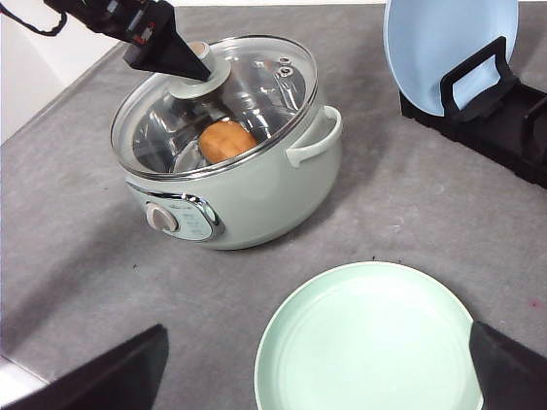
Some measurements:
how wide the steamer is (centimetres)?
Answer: 22.2
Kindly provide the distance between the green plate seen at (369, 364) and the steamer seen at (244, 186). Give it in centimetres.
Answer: 20.5
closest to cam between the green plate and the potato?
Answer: green plate
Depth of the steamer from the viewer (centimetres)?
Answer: 42.6
